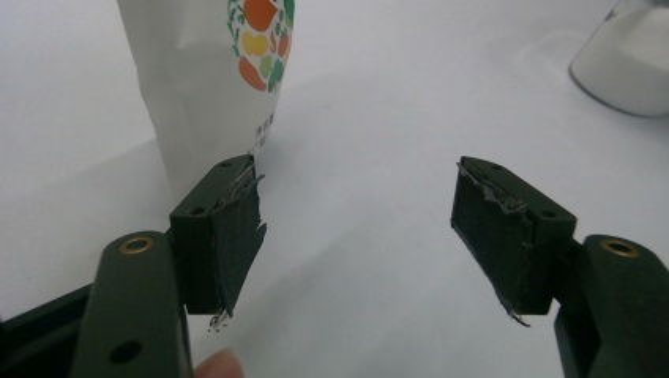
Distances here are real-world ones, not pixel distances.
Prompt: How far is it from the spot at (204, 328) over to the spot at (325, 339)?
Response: 0.045 meters

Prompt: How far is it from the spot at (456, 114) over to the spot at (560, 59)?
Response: 0.147 meters

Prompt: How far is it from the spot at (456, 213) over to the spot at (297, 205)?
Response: 0.081 meters

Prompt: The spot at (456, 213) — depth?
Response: 0.107 meters

